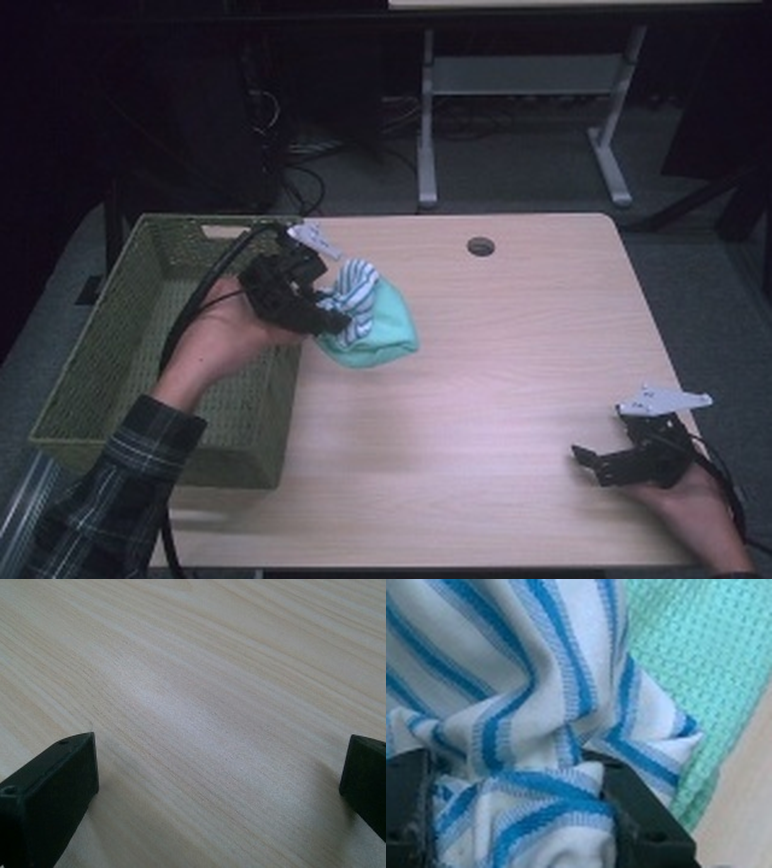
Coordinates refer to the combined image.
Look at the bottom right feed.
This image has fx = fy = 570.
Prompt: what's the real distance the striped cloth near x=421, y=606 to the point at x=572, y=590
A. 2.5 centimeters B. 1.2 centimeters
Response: A.

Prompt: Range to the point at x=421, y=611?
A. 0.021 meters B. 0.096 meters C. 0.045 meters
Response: B.

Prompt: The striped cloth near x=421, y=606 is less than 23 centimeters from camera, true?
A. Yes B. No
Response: A.

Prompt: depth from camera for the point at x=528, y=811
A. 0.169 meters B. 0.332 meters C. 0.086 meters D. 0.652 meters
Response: C.

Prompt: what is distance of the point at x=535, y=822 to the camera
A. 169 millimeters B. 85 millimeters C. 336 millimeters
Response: B.

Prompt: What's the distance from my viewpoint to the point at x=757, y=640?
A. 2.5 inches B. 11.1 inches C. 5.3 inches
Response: C.

